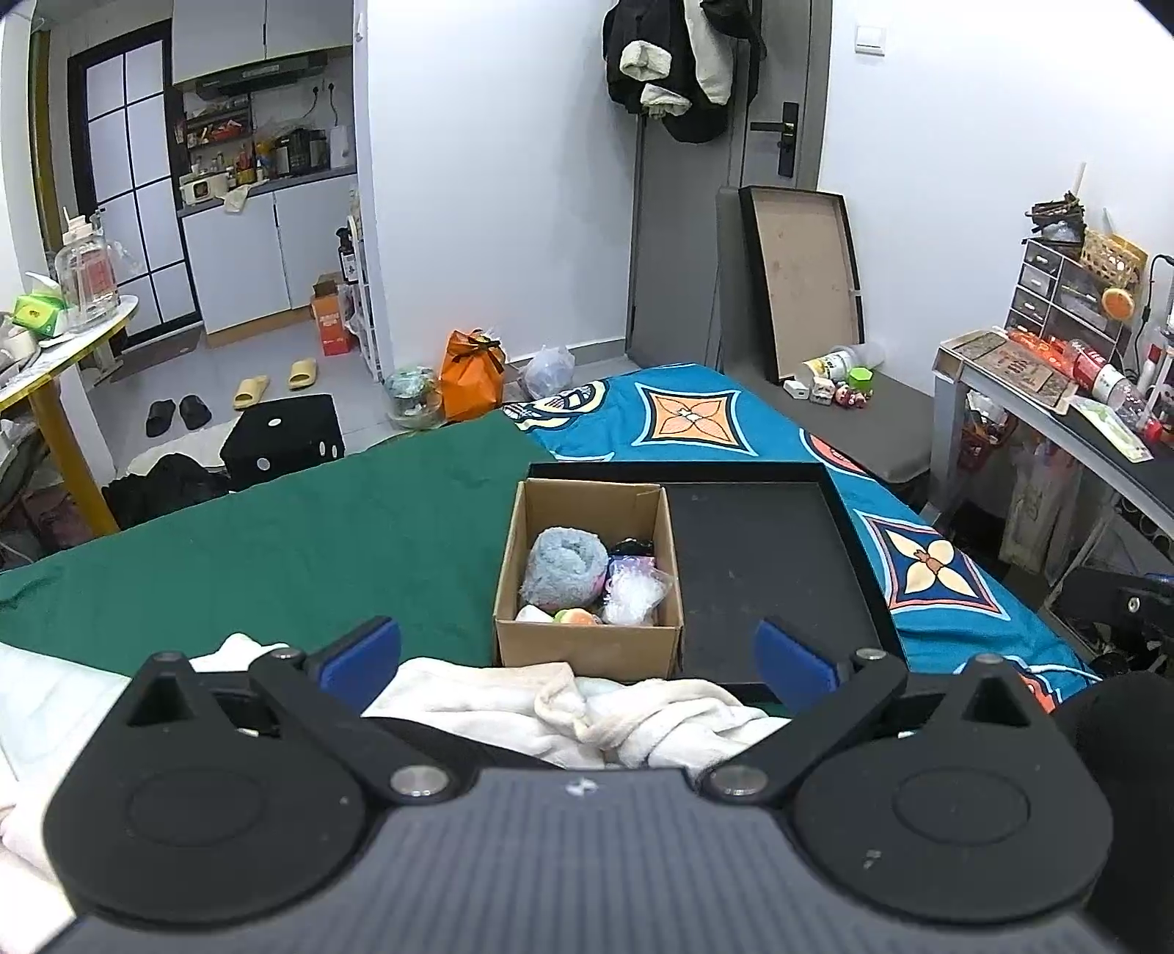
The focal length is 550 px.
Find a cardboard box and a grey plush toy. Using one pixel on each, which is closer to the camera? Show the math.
Cardboard box: at (617, 511), depth ~ 57.8 cm
Grey plush toy: at (569, 561), depth ~ 51.0 cm
Compare the depths: 51.0 < 57.8
Answer: grey plush toy
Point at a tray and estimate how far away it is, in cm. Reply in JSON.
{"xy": [764, 538], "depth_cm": 63.5}
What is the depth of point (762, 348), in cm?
104.0
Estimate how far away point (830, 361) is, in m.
1.015
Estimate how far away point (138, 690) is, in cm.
6.5
